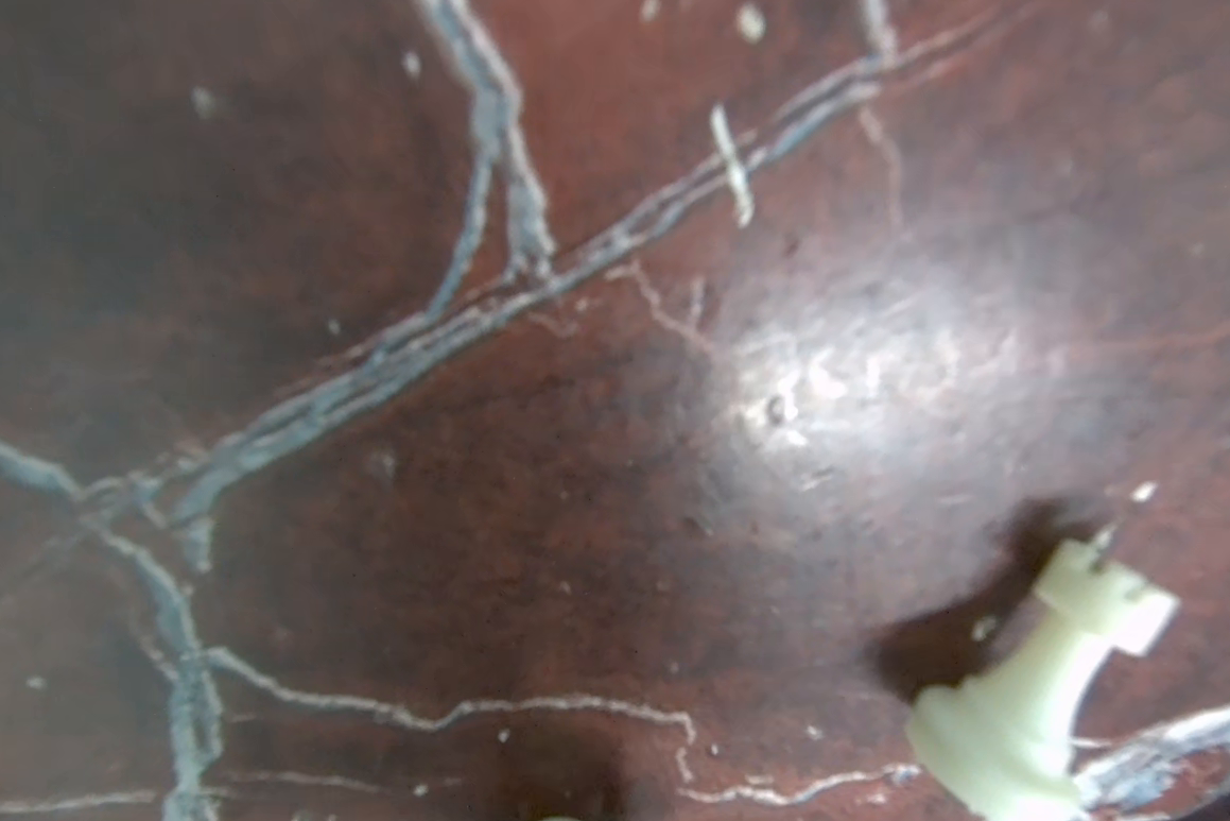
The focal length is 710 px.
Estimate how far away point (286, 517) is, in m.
0.07
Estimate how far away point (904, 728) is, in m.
0.09
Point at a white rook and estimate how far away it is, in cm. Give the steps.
Pixel: (1029, 701)
Endpoints: (956, 799), (1155, 585)
Size in pixels = sqrt((1155 - 956)^2 + (799 - 585)^2) = 292 px
Actual size ≈ 2.9 cm
Distance = focal length * actual size / size in pixels = 710 * 2.9 / 292 = 7.1 cm
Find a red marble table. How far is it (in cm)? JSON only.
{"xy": [203, 148], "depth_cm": 5.9}
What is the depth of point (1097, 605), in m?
0.07
